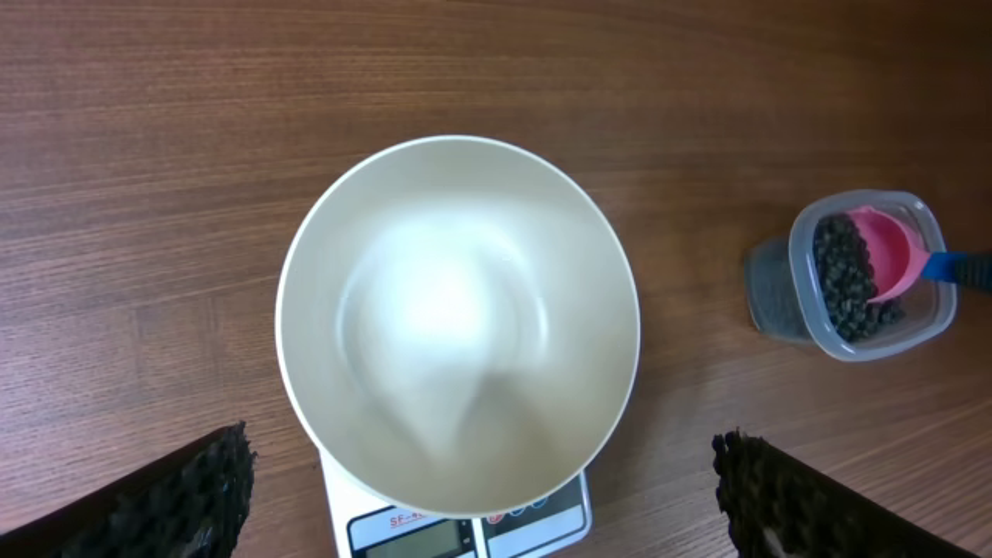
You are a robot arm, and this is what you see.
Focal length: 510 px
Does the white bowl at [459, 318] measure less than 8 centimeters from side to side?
no
